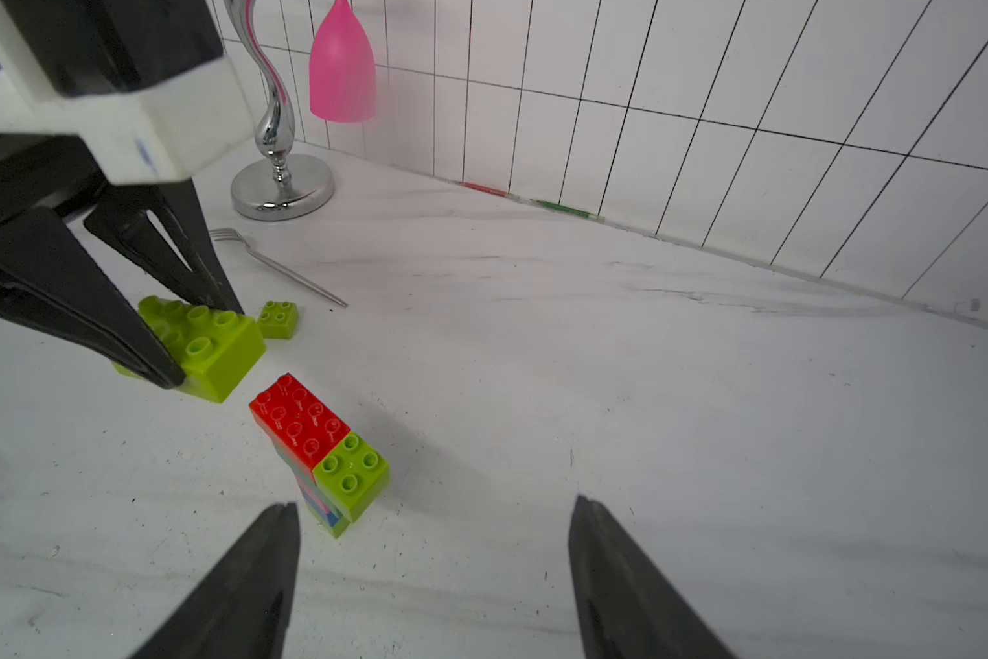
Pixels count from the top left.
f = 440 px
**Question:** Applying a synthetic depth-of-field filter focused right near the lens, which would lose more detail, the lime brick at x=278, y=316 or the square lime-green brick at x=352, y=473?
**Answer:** the lime brick

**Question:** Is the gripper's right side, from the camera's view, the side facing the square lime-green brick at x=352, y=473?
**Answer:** no

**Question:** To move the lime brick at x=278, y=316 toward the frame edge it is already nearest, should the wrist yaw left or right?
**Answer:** right

